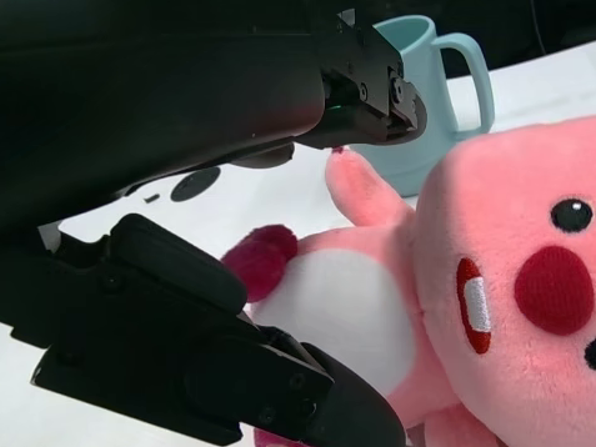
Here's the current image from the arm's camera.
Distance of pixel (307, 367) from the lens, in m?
0.095
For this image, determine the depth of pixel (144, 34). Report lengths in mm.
67
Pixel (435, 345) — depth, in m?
0.151
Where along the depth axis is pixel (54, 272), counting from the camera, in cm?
7.8
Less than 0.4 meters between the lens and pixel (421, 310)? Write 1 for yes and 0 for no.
1
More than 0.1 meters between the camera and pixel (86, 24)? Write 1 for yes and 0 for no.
0
